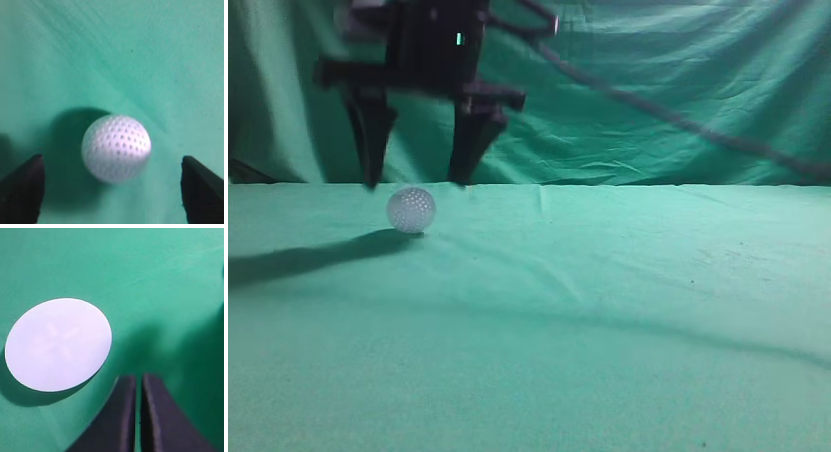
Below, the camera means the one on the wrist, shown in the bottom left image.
I'd like to know the width of the flat round white plate at (59, 344). [centimetres]
Answer:
~11.8 centimetres
Please report the distance between the lens and the flat round white plate at (59, 344). [centimetres]
Answer:
~38.5 centimetres
